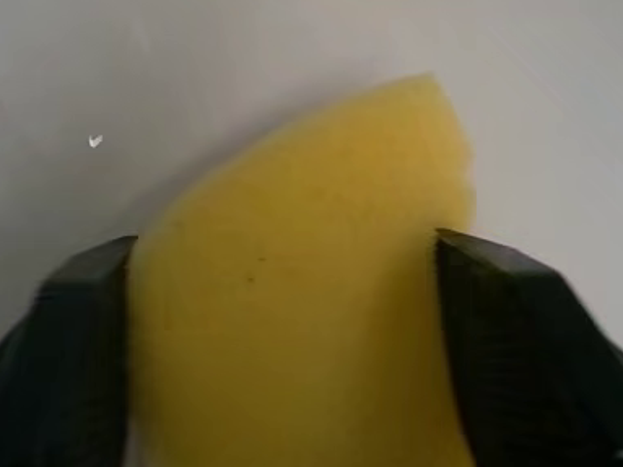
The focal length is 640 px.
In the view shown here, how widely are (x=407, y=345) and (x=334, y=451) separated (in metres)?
0.018

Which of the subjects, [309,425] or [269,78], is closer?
[309,425]

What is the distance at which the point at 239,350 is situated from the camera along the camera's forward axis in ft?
0.272

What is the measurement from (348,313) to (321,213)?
14mm

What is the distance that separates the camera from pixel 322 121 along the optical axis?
3.80 inches

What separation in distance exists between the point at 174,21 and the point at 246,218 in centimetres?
4.5

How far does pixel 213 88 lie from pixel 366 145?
1.30 inches

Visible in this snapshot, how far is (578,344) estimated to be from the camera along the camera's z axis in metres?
0.070

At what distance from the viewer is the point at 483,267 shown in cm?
8.2

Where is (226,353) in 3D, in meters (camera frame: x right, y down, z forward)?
(-0.011, 0.015, 0.083)

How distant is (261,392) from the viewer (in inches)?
3.26

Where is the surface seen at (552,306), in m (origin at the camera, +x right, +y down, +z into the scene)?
(0.027, 0.008, 0.074)

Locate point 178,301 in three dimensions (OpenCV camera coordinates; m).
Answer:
(-0.017, 0.009, 0.083)

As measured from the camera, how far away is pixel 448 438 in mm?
89

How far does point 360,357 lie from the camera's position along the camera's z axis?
0.088 m

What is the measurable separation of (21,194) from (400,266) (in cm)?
6.0

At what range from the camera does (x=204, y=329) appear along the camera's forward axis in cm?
8.3

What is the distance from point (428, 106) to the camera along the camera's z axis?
10.3 cm
